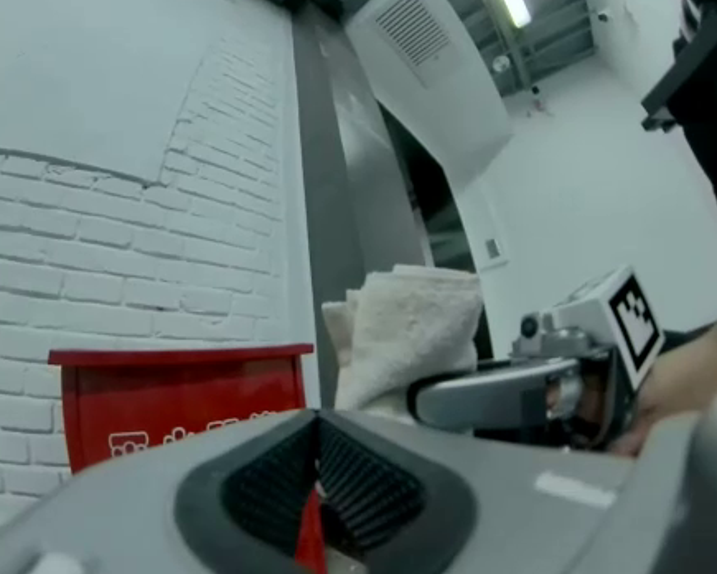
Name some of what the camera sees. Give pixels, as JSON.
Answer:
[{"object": "white brick wall", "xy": [15, 233]}]

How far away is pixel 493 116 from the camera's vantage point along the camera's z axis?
8.488 feet

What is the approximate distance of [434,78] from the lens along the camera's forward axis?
2125 mm

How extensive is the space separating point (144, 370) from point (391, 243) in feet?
2.288

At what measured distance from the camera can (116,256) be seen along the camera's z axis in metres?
0.361

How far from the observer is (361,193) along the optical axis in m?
0.719

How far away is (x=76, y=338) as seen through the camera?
0.269m

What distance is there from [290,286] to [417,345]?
624 mm

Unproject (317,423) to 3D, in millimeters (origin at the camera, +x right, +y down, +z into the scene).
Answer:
(-16, 60, 101)

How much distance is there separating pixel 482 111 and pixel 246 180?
10.181ft

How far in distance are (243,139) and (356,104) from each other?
0.559 meters

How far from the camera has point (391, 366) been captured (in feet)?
0.446

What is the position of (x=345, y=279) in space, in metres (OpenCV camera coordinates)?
(-0.034, -0.020, 0.652)

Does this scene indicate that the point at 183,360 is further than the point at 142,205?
No

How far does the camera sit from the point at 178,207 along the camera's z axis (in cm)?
50.1

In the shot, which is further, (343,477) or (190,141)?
(190,141)

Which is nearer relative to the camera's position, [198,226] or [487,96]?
[198,226]

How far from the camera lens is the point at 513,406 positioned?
0.120m
